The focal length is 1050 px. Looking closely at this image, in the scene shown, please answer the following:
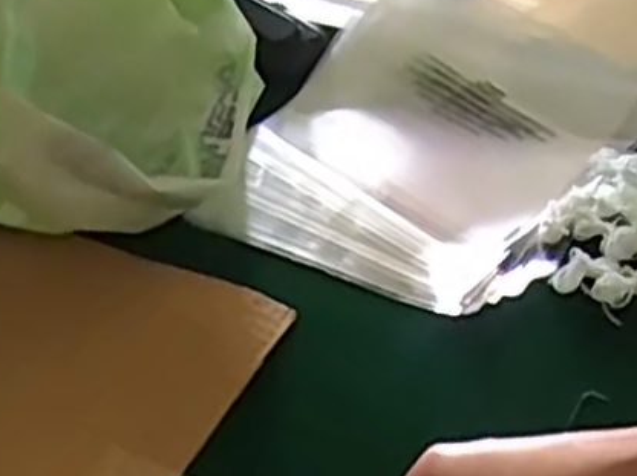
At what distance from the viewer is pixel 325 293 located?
0.578 metres

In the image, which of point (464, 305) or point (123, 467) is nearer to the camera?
point (123, 467)

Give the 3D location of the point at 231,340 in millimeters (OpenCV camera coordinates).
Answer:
(-44, 53, 547)

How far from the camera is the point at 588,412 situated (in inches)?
19.53

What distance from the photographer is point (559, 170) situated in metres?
0.614

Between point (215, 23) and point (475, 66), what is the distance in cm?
17.3

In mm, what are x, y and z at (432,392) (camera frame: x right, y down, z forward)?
(54, 74, 501)

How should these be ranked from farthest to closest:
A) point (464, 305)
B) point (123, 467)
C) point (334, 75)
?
point (334, 75) → point (464, 305) → point (123, 467)

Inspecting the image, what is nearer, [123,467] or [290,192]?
[123,467]

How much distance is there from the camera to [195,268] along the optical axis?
23.65 inches

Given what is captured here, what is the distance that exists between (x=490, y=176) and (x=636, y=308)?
133mm

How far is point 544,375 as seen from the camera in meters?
0.509

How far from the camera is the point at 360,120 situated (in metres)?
0.677

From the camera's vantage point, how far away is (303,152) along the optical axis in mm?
665

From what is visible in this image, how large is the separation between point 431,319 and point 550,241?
0.272 ft

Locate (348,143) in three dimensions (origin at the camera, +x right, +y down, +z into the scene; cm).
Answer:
(1.9, -6.0, 66.5)

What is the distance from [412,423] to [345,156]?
21.8 cm

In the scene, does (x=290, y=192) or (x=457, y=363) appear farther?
(x=290, y=192)

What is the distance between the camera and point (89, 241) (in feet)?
2.030

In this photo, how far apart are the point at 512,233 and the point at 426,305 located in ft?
0.229

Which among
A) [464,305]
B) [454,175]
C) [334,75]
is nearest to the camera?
[464,305]

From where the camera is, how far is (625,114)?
646 millimetres
